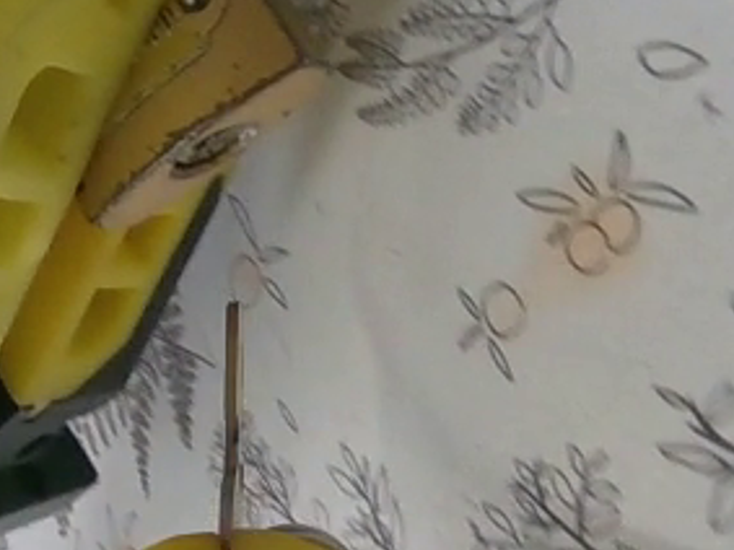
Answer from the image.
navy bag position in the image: Not visible
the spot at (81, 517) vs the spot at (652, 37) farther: The spot at (81, 517)
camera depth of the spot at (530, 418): 0.106 metres
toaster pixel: Not found
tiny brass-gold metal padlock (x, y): (211, 86)
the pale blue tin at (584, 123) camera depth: Not in this picture
